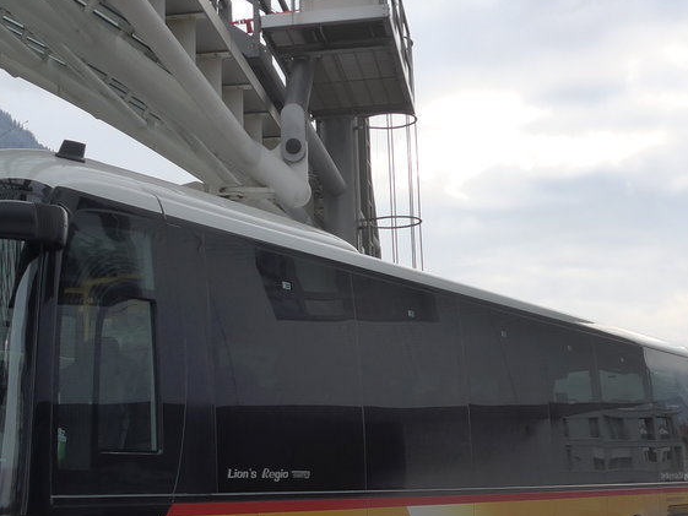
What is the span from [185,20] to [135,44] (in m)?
1.74

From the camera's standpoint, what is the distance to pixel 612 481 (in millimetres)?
13909

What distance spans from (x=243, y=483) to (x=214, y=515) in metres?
0.35

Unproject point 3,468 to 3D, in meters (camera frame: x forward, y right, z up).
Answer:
(6.15, -1.61, -0.99)

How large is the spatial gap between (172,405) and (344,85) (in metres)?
18.0

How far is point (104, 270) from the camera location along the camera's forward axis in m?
6.94

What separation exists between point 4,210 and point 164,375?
4.72 ft

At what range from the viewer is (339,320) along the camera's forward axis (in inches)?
358

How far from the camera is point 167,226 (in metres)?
7.51

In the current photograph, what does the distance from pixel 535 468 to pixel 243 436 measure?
16.3ft

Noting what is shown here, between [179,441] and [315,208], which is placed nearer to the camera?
[179,441]

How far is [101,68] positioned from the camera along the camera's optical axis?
1905 centimetres

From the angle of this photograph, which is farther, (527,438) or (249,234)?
(527,438)

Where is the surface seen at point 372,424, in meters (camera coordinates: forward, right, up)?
(9.26, 0.20, -1.16)

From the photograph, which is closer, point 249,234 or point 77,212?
point 77,212

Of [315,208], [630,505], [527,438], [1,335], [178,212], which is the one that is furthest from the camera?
[315,208]

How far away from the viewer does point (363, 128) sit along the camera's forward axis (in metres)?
36.4

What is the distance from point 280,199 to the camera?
2143 cm

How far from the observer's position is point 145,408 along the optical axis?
22.9 ft

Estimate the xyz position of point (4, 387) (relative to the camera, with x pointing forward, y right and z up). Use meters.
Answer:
(6.26, -1.62, -0.62)

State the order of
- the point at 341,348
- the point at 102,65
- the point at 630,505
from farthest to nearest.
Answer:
the point at 102,65 > the point at 630,505 > the point at 341,348

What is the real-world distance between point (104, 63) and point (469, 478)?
32.7 ft

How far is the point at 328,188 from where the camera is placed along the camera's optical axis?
27080 millimetres
